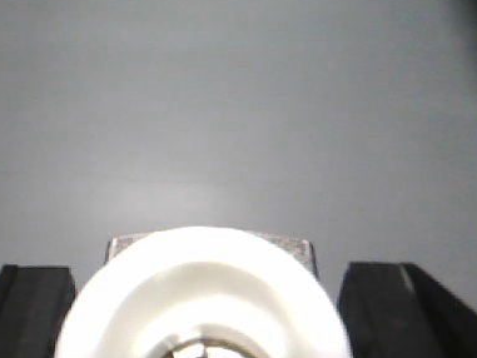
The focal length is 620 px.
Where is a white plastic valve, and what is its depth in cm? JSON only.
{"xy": [203, 348], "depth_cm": 11.2}
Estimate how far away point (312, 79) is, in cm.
159.9
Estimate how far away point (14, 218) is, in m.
1.296
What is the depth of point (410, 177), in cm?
140.8
